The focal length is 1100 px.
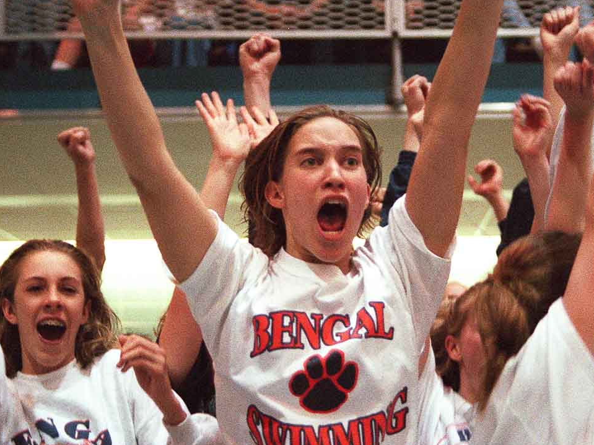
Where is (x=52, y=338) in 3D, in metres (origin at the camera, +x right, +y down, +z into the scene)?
(-0.48, 0.23, 2.18)

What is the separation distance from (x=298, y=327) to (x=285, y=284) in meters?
0.09

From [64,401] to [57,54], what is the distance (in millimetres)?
3688

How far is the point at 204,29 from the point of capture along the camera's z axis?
206 inches

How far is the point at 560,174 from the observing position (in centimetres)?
195

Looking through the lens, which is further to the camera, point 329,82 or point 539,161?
point 329,82

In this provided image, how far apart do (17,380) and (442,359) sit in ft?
2.86

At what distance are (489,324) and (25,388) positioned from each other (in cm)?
94

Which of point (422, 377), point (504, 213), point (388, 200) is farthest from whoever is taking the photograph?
point (504, 213)

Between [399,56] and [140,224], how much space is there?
2.77 m

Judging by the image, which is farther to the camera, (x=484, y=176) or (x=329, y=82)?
(x=329, y=82)

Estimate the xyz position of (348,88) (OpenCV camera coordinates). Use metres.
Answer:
(0.25, -0.64, 5.36)

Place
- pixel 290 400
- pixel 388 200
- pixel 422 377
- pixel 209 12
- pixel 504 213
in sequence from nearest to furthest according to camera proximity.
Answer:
1. pixel 290 400
2. pixel 422 377
3. pixel 388 200
4. pixel 504 213
5. pixel 209 12

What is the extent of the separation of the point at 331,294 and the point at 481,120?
3648mm

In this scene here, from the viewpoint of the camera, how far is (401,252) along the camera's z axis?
5.83 feet

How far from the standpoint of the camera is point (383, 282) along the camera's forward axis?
1756 mm

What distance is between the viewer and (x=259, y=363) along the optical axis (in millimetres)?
1662

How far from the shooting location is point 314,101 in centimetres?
540

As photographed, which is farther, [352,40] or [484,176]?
[352,40]

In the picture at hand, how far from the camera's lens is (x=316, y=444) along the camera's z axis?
5.25 ft

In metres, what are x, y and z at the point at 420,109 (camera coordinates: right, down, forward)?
(0.29, -0.26, 2.58)

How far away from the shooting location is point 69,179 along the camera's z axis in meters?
6.19

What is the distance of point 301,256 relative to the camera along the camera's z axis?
1.82m
